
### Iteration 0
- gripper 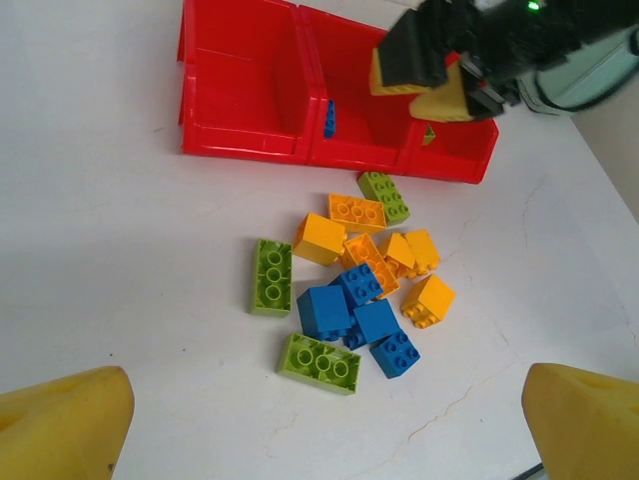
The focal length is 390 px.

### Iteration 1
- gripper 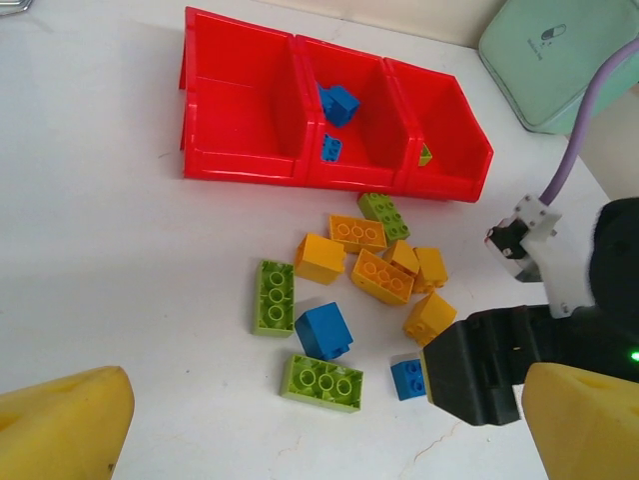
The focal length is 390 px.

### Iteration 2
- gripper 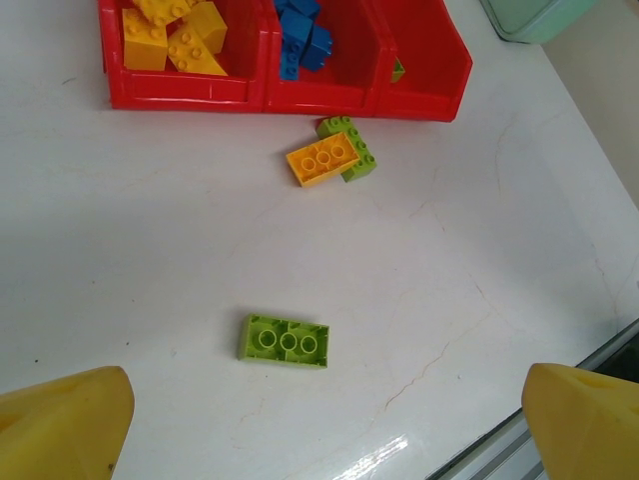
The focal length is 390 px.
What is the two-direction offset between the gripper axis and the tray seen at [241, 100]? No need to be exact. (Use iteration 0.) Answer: 9 cm to the left, 2 cm up.
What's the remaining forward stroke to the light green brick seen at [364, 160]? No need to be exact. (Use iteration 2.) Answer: Roughly 31 cm.
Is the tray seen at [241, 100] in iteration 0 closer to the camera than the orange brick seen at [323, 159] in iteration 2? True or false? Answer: False.
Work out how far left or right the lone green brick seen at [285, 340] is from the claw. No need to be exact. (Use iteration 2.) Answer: 3 cm to the left.
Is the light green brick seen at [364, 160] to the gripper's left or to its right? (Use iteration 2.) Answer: Right.
